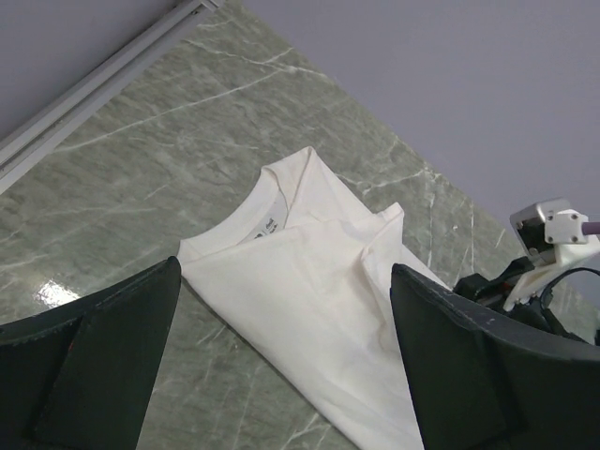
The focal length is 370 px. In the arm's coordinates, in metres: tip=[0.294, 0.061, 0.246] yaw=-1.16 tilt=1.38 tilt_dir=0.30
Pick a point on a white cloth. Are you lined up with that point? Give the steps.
White cloth: at (303, 290)
Going straight down, the gripper lands at: (163, 346)
Offset right in the image ≈ 0.144 m
Offset up in the image ≈ 0.075 m
Image right, in the arm's axes = (cos(yaw), sin(yaw)) = (cos(-1.16), sin(-1.16)) = (0.399, -0.917)
Image up, in the arm's axes = (-sin(yaw), cos(yaw)) = (0.917, 0.399)
Move = offset right * image right + offset up * image up = 0.144 * (0.399, -0.917) + 0.075 * (0.917, 0.399) = (0.126, -0.102) m
New position = tip + move = (0.294, 0.061) + (0.126, -0.102) = (0.420, -0.041) m
Length of the move = sqrt(0.126^2 + (-0.102)^2) = 0.162 m
Lined up (within 0.02 m)? 0.162 >= 0.02, so no
